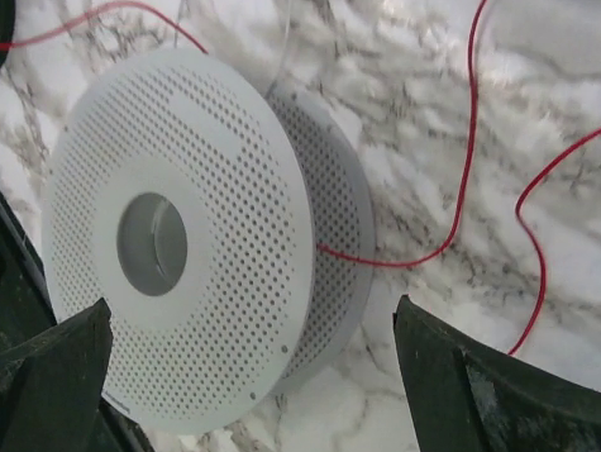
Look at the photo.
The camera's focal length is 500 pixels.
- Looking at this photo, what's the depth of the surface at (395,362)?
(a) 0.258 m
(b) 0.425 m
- (a)
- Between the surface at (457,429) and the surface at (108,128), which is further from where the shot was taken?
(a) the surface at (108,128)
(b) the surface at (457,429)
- (a)
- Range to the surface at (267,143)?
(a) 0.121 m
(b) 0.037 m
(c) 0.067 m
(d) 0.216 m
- (d)
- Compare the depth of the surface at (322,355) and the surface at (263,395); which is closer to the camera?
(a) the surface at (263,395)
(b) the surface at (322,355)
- (a)
